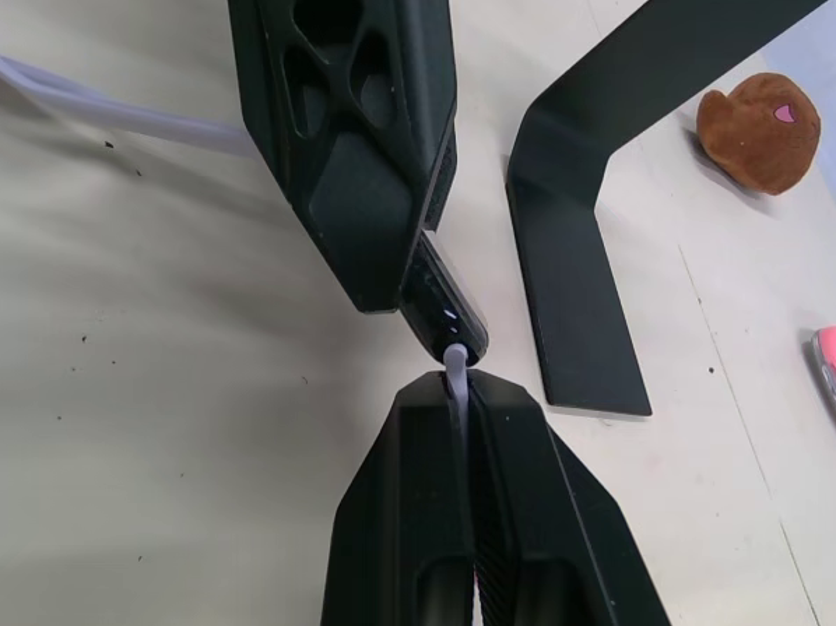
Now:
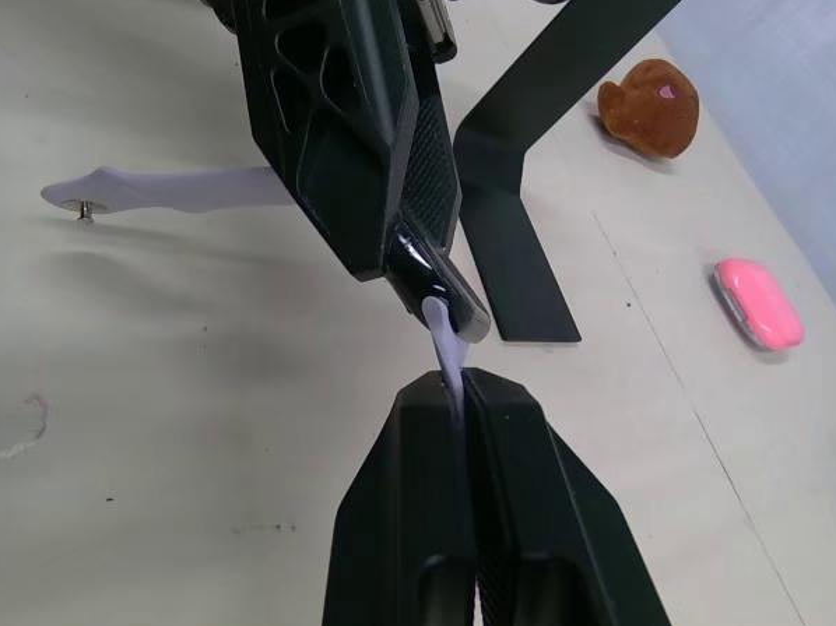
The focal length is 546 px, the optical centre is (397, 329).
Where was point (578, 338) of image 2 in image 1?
[647, 411]
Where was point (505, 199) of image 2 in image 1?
[574, 211]
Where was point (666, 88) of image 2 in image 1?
[784, 109]
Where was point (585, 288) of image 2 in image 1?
[660, 342]
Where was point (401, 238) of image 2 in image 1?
moved
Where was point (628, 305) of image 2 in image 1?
[710, 370]
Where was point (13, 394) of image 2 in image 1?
out of view
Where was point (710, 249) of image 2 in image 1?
[810, 312]
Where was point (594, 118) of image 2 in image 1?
[689, 133]
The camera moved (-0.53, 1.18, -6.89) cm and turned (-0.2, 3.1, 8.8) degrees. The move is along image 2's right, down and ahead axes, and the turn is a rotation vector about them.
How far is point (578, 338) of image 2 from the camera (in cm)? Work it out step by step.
Same point in image 1: (647, 411)
Lens distortion: small
Corrected for the turn = (647, 411) rotated by (0.2, -3.1, -8.8) degrees = (621, 371)
Parallax in x = 621 - 578 = 43 px
Pixels from centre = 621 - 397 = 224 px
Depth = (focal length × move right - pixels from centre × move ahead) / parallax = (546 × (-0.53) - 224 × (-6.89)) / 43 = (-289.38 - (-1543.36)) / 43 = 1253.98 / 43 = 29.2 cm
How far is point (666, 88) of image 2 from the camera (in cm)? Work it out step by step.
Same point in image 1: (784, 109)
Lens distortion: too large to triangulate
Estimated depth ≈ 44.2 cm
